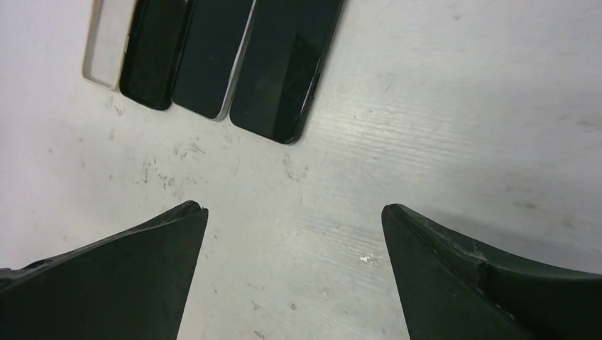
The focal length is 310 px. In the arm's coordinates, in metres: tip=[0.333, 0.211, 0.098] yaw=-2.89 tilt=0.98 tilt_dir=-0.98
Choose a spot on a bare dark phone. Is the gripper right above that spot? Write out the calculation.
Bare dark phone: pixel (293, 23)
Spot straight below the gripper: (346, 197)
Gap right in the picture ≈ -0.039 m
Gap up in the picture ≈ 0.136 m
Picture right, in the arm's axes = (cos(yaw), sin(yaw)) = (cos(-2.89), sin(-2.89)) = (-0.969, -0.249)
Picture up, in the arm's axes = (-sin(yaw), cos(yaw)) = (0.249, -0.969)
Move = gap right · picture right + gap up · picture up = -0.039 · (-0.969, -0.249) + 0.136 · (0.249, -0.969) = (0.072, -0.122) m
Goal = tip + move = (0.333, 0.211) + (0.072, -0.122) = (0.405, 0.089) m
Length of the move = √(0.072² + (-0.122)²) = 0.142 m
Lined up (within 0.02 m)? 0.142 ≥ 0.02, so no
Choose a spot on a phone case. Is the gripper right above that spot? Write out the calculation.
Phone case: pixel (111, 14)
Spot straight below the gripper: (346, 197)
Gap right in the picture ≈ -0.278 m
Gap up in the picture ≈ 0.205 m
Picture right, in the arm's axes = (cos(yaw), sin(yaw)) = (cos(-2.89), sin(-2.89)) = (-0.969, -0.249)
Picture up, in the arm's axes = (-sin(yaw), cos(yaw)) = (0.249, -0.969)
Move = gap right · picture right + gap up · picture up = -0.278 · (-0.969, -0.249) + 0.205 · (0.249, -0.969) = (0.320, -0.129) m
Goal = tip + move = (0.333, 0.211) + (0.320, -0.129) = (0.653, 0.082) m
Length of the move = √(0.320² + (-0.129)²) = 0.345 m
Lined up (within 0.02 m)? 0.345 ≥ 0.02, so no
